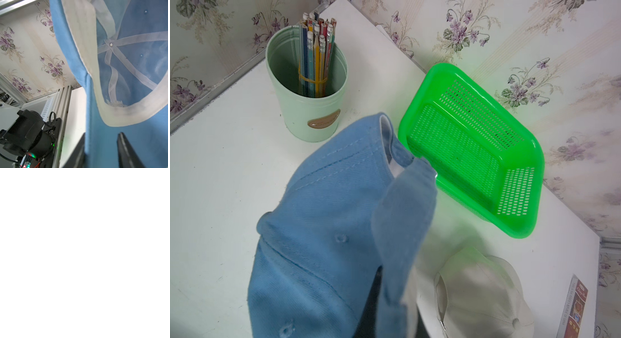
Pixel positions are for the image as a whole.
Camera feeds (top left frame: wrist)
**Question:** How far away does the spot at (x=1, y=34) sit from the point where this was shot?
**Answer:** Depth: 46.8 centimetres.

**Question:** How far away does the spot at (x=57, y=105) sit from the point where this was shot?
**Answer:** Depth: 50.5 centimetres.

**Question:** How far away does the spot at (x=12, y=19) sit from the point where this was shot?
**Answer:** Depth: 43.4 centimetres.

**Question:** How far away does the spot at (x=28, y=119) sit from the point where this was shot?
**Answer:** Depth: 28.1 centimetres.

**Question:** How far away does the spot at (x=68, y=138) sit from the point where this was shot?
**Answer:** Depth: 34.0 centimetres.

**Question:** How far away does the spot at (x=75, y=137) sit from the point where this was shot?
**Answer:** Depth: 33.0 centimetres.

